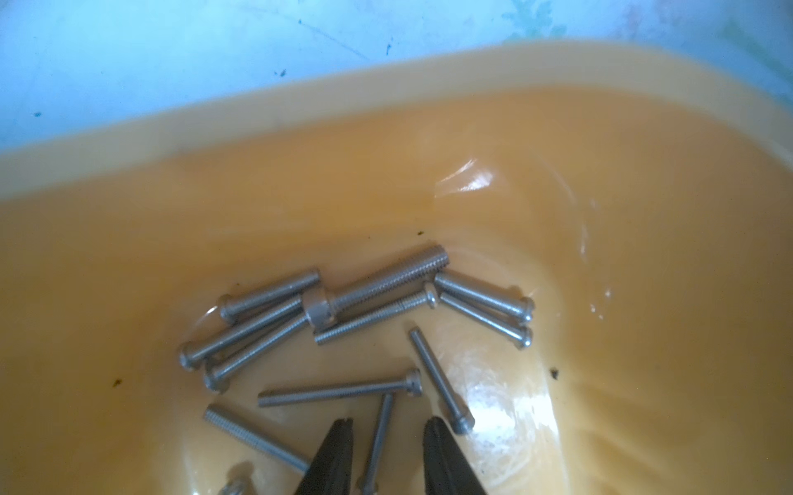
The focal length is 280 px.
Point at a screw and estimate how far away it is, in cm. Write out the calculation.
Position in the image: (461, 420)
Edges: (415, 327), (467, 433)
Size in the image = √((467 − 415)² + (433 − 327)²) = 118 px
Real size ≈ 3.8 cm
Depth = focal length × real size / size in the image = 280 × 3.8 / 118 = 9.0 cm
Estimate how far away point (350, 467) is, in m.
0.085
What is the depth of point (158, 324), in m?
0.090
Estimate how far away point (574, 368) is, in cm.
9.6
